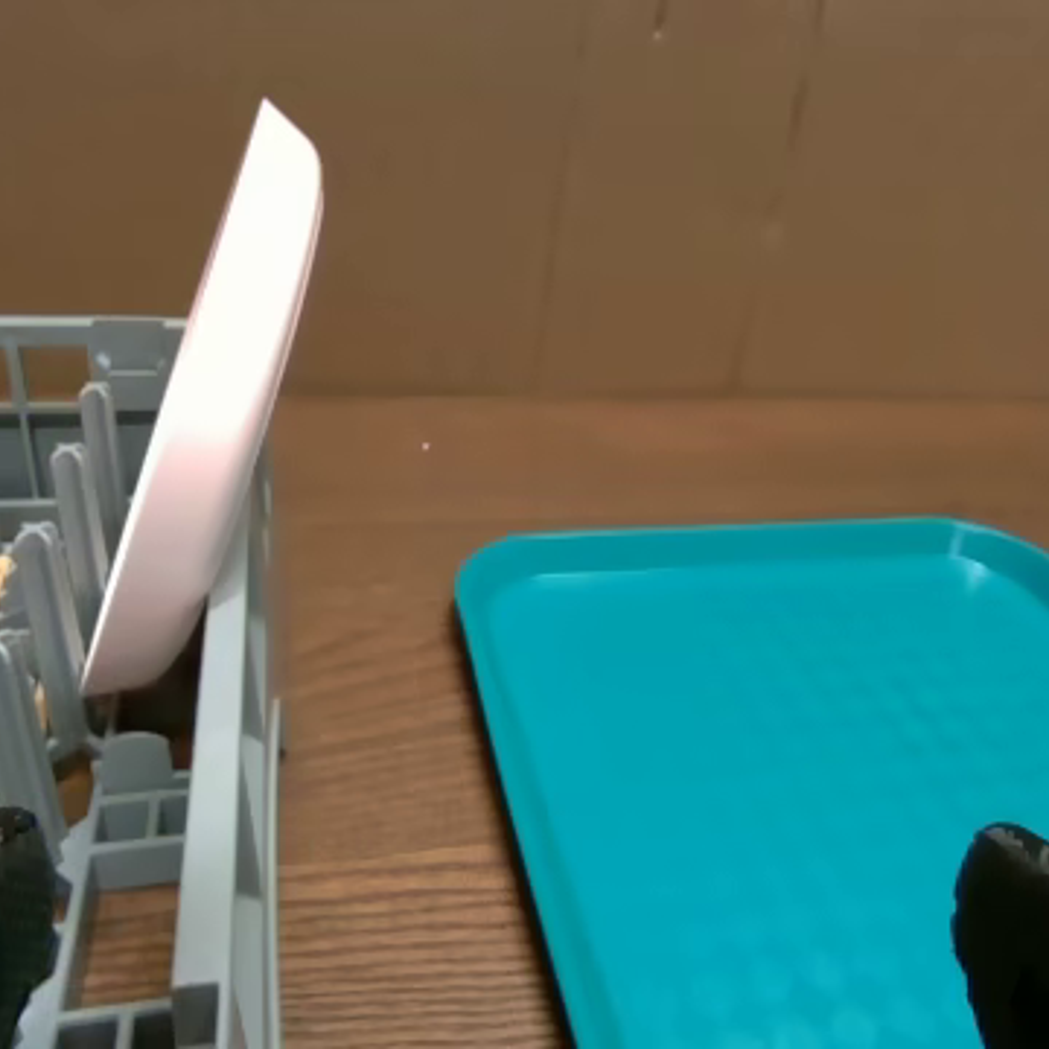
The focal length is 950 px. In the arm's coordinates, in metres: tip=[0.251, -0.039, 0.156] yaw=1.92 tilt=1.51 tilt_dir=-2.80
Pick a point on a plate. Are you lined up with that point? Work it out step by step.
Plate: at (219, 412)
Going straight down, the gripper lands: below the image
Gap right in the image: about -0.064 m
Gap up in the image: about 0.132 m
Image right, in the arm's axes = (cos(yaw), sin(yaw)) = (cos(1.92), sin(1.92)) = (-0.342, 0.940)
Image up, in the arm's axes = (-sin(yaw), cos(yaw)) = (-0.940, -0.342)
Move = gap right * image right + gap up * image up = -0.064 * (-0.342, 0.940) + 0.132 * (-0.940, -0.342) = (-0.102, -0.105) m
New position = tip + move = (0.251, -0.039) + (-0.102, -0.105) = (0.149, -0.144) m
Distance to move = sqrt((-0.102)^2 + (-0.105)^2) = 0.146 m
Lined up (within 0.02 m)? 0.146 >= 0.02, so no
